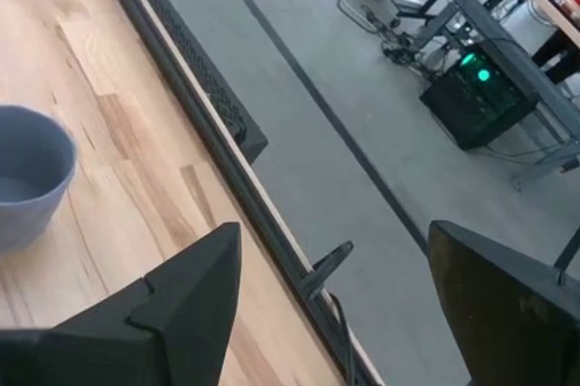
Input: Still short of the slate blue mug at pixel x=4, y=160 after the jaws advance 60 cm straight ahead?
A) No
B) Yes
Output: A) No
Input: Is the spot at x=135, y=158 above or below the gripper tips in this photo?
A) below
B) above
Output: B) above
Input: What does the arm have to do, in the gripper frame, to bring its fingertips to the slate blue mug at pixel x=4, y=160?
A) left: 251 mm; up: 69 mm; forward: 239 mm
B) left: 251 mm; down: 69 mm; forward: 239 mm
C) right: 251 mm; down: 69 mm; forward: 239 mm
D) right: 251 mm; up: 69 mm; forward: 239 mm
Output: B) left: 251 mm; down: 69 mm; forward: 239 mm
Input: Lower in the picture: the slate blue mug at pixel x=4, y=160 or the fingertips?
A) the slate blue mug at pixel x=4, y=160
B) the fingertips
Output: B) the fingertips
